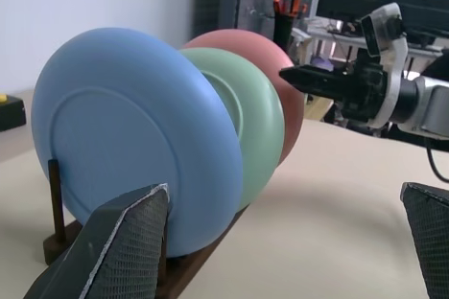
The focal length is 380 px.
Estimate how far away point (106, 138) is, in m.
0.253
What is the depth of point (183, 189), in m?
0.251
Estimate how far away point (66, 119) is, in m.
0.257
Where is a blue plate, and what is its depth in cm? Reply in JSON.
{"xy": [129, 118], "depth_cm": 24.1}
